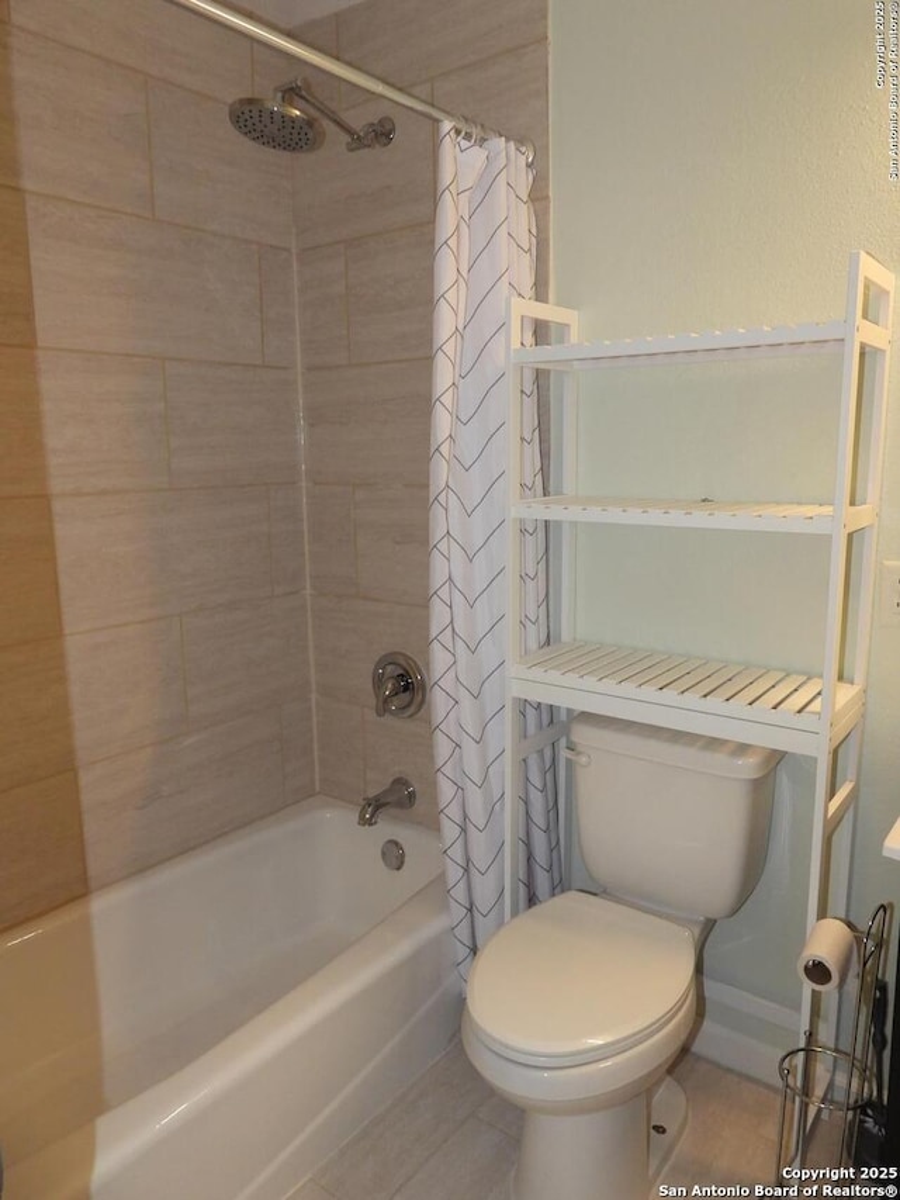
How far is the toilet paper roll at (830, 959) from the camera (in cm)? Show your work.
Edges: (827, 917), (827, 991)
Actual size: about 11.4 cm
Size in pixels = 991 - 917 = 74 px
Focal length: about 860 px
Distance = focal length * actual size / size in pixels = 860 * 11.4 / 74 = 132.5 cm
